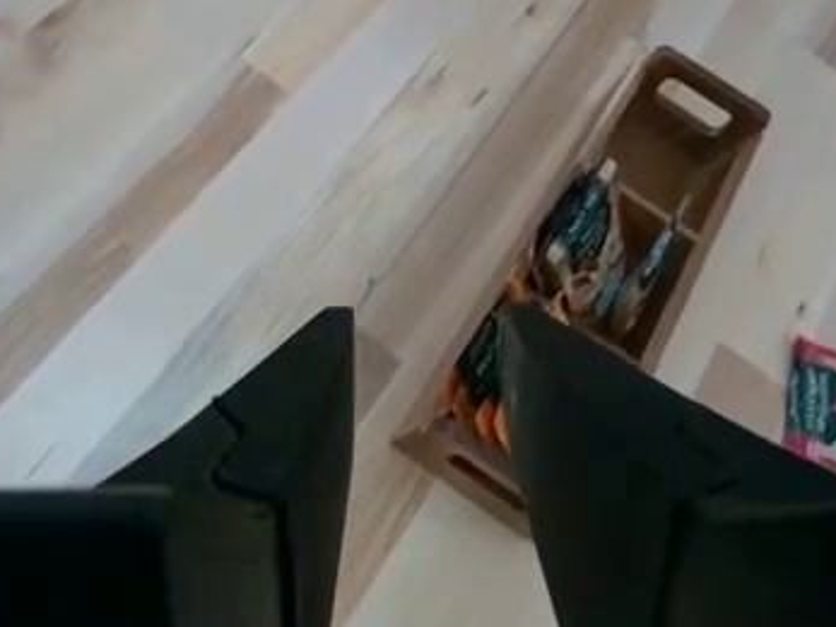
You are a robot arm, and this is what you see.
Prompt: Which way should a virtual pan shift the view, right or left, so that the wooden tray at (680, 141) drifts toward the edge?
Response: Left

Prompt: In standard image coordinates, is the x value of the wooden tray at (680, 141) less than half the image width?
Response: No

